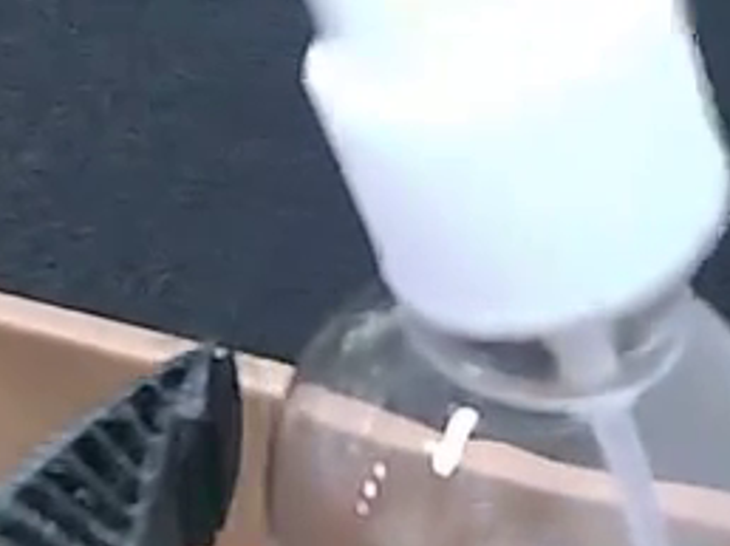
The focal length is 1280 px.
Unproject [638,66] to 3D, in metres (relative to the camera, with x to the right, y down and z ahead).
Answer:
(0.020, -0.015, 0.092)

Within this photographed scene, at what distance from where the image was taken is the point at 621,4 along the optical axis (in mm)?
91

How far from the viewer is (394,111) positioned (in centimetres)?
9.3

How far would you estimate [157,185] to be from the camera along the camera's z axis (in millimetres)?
246

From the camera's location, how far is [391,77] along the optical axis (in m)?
0.093

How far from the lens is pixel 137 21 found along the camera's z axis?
0.922ft

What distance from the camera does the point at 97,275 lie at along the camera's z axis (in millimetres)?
230

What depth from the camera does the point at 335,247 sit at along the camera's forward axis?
0.237m

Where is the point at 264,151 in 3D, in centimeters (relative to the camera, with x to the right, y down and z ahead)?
(-2.0, -2.4, 25.3)

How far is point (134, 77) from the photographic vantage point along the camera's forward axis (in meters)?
0.268

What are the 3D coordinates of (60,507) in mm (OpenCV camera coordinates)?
(-24, 18, 103)

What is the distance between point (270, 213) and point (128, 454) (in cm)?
13.4

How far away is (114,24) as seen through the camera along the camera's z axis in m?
0.280

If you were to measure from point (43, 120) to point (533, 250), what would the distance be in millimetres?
182
